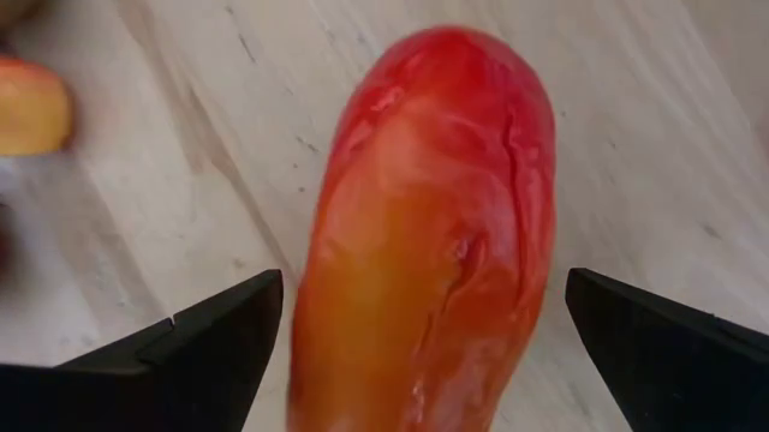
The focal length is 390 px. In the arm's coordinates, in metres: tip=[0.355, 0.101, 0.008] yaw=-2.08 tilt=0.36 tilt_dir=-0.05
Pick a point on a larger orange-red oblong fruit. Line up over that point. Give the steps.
Larger orange-red oblong fruit: at (419, 216)
Going straight down, the gripper lands at: (423, 283)
Gap right in the picture ≈ 0.002 m
Gap up in the picture ≈ 0.019 m
Picture right, in the arm's axes = (cos(yaw), sin(yaw)) = (cos(-2.08), sin(-2.08)) = (-0.487, -0.873)
Picture up, in the arm's axes = (-sin(yaw), cos(yaw)) = (0.873, -0.487)
Move = gap right × picture right + gap up × picture up = 0.002 × (-0.487, -0.873) + 0.019 × (0.873, -0.487) = (0.016, -0.011) m
Goal = tip + move = (0.355, 0.101) + (0.016, -0.011) = (0.371, 0.090) m
Distance to move = √(0.016² + (-0.011)²) = 0.019 m
Lined up already (within 0.02 m)? 0.019 < 0.02, so yes
